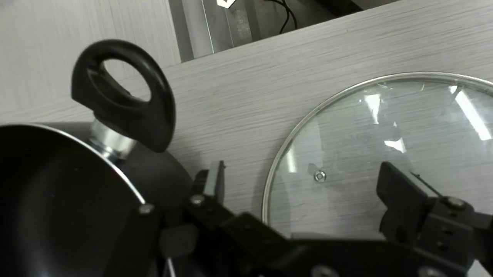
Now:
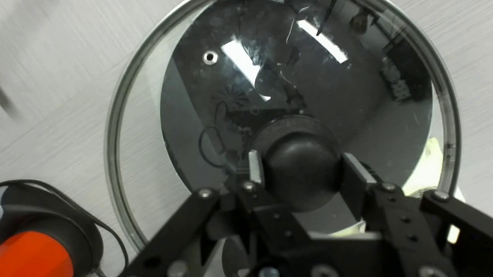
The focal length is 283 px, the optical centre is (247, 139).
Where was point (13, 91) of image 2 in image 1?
out of view
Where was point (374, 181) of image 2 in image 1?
on the gripper
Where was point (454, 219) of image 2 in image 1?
on the gripper
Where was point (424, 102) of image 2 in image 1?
out of view
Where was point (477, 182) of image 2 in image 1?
out of view
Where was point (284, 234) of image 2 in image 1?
on the gripper
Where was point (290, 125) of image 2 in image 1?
out of view
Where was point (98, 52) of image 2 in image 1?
out of view
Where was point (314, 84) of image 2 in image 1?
out of view
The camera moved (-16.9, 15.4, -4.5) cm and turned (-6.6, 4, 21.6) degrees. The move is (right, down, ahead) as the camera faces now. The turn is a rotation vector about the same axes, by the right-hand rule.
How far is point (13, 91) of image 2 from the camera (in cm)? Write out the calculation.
Match in image 1: out of view, so can't triangulate
Estimated depth ≈ 39.0 cm
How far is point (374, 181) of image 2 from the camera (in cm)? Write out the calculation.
Match in image 1: it moves with the camera, so can't triangulate
Estimated depth ≈ 13.1 cm
